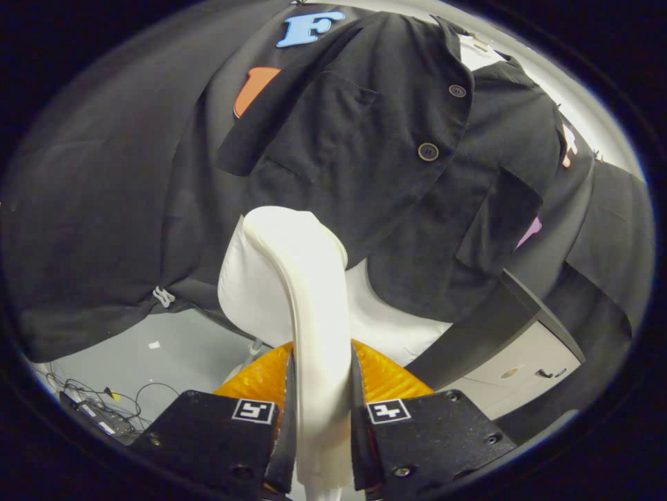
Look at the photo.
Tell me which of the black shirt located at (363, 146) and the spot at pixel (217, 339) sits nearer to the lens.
the black shirt located at (363, 146)

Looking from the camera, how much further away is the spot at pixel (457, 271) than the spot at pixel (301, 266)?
114 millimeters

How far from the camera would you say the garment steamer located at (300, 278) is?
125 millimeters

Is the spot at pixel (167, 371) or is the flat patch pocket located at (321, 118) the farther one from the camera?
the spot at pixel (167, 371)

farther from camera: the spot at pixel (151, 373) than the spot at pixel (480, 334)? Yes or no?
yes

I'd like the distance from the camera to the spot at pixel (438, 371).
283 millimeters

